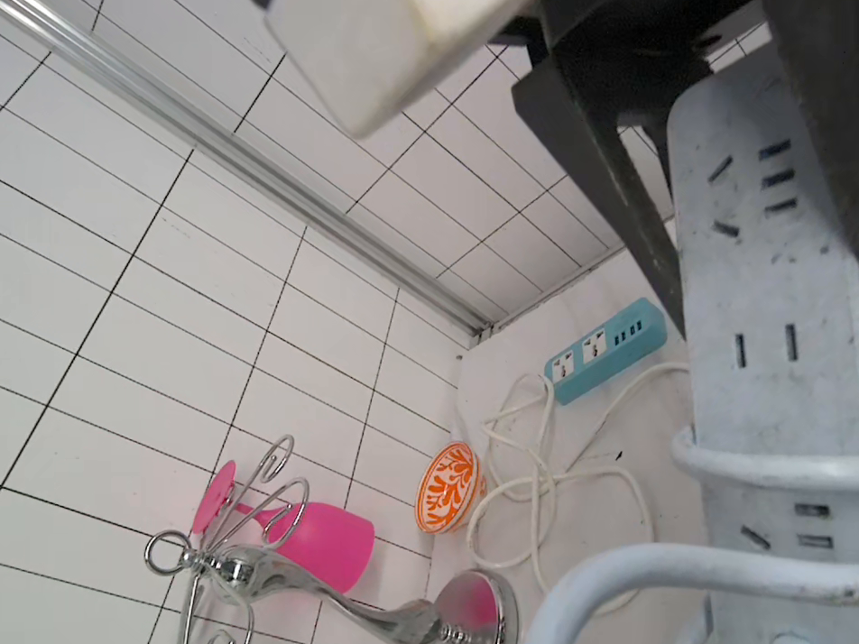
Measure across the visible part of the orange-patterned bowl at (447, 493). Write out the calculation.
Actual size ≈ 11.0 cm
Edge pixels: (422, 529), (474, 452)
Size in pixels = √((474 − 422)² + (529 − 452)²) = 93 px
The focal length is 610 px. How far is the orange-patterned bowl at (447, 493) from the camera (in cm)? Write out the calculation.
Depth = focal length × actual size ÷ size in pixels = 610 × 11.0 ÷ 93 = 72.2 cm
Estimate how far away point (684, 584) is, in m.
0.109
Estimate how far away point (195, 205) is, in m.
0.712
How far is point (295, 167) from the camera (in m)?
0.786
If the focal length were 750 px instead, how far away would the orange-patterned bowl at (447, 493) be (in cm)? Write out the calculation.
Depth = focal length × actual size ÷ size in pixels = 750 × 11.0 ÷ 93 = 88.7 cm
